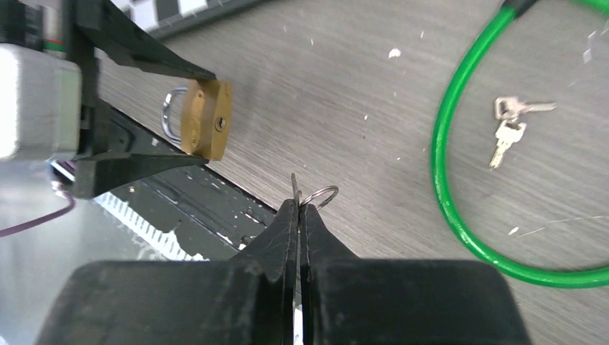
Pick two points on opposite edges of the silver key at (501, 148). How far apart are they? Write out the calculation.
Real size ~ 4.0 cm
Endpoints: (492, 168), (514, 123)
Apparent size = sqrt((514 - 492)**2 + (168 - 123)**2) = 50 px
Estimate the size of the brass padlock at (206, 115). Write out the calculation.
Real size ~ 6.4 cm
Endpoints: (202, 157), (210, 80)
Apparent size = sqrt((210 - 202)**2 + (157 - 80)**2) = 77 px
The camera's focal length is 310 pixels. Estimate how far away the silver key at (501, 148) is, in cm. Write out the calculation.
Distance from the camera = focal length * real size / apparent size = 310 * 4.0 / 50 = 24.8 cm
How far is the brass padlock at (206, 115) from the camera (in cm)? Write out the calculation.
Distance from the camera = focal length * real size / apparent size = 310 * 6.4 / 77 = 25.8 cm
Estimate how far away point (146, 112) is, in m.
0.395
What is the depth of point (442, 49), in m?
0.269
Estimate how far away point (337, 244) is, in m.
0.093
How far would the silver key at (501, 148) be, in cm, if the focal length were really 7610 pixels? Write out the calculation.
Distance from the camera = focal length * real size / apparent size = 7610 * 4.0 / 50 = 608.8 cm
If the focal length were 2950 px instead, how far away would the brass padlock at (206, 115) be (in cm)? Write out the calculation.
Distance from the camera = focal length * real size / apparent size = 2950 * 6.4 / 77 = 245.2 cm
